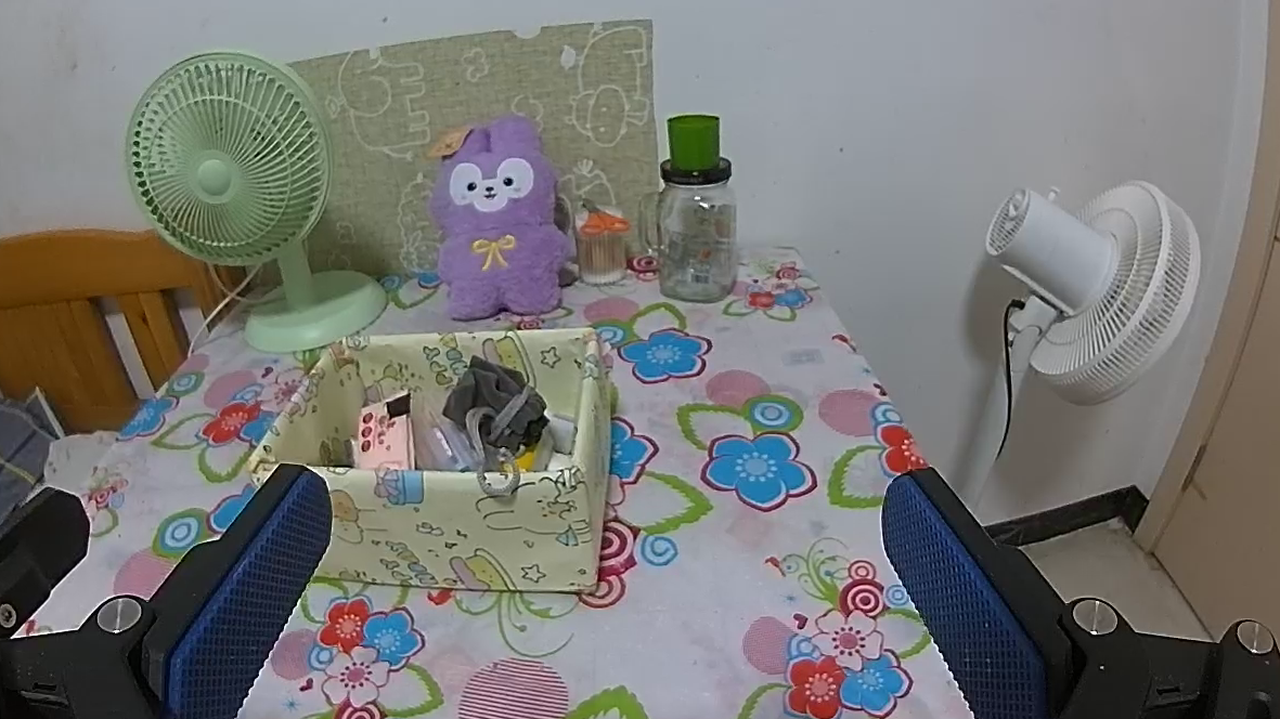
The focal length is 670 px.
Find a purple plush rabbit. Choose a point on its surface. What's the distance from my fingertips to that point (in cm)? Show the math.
Where the fingertips would meet: pixel (610, 466), depth: about 12.9 cm
Purple plush rabbit: pixel (498, 233), depth: about 67.2 cm
Forward = object depth - fingertip depth = 67.2 - 12.9 = 54.3 cm
Right of the fingertips: about -10.9 cm
Down from the fingertips: about -8.6 cm
Straight-line distance = sqrt(forward^2 + right^2 + down^2) = sqrt(54.3^2 + (-10.9)^2 + (-8.6)^2) = 56.0 cm
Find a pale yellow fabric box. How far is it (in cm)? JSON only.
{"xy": [460, 543], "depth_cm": 33.9}
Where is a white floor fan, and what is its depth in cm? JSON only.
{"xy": [1094, 287], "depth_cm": 62.6}
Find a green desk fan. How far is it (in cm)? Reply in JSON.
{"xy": [237, 190], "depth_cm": 53.8}
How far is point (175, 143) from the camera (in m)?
0.513
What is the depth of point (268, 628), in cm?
8.0
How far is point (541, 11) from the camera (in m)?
0.697
